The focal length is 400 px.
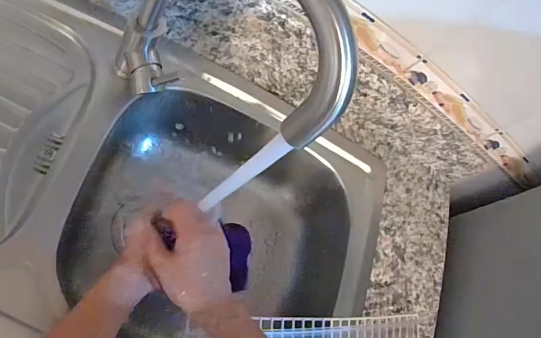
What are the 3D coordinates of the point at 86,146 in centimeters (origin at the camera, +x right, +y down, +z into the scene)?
(-21.6, -2.9, 43.7)

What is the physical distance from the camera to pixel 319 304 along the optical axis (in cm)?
59.0

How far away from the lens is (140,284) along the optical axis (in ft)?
1.260

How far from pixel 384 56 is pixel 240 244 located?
33.4cm

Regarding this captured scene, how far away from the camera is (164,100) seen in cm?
51.0

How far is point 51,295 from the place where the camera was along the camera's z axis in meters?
0.354

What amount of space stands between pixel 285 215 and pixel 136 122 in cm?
27.9

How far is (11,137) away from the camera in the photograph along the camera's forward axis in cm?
39.9

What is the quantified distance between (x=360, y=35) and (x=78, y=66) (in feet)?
1.244

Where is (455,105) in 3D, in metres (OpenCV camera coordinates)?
(0.297, -0.100, 0.584)

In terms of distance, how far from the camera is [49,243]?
1.228 feet

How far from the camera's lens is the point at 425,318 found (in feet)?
1.969

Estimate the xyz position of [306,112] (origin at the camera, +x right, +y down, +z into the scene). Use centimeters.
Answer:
(2.2, -3.4, 24.1)

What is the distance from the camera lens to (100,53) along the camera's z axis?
477mm

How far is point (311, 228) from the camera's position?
0.626 metres
